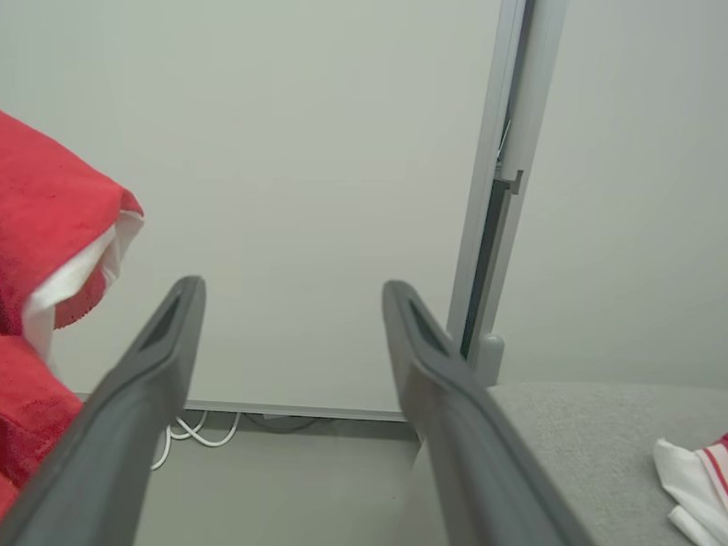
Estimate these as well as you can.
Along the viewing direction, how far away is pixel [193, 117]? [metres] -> 0.587 m
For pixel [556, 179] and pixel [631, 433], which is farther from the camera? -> Pixel [556, 179]
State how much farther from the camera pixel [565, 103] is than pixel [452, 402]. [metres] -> 0.546 m
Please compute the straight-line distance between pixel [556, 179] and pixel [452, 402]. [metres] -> 0.654 m
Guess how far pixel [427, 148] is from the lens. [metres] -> 0.632 m
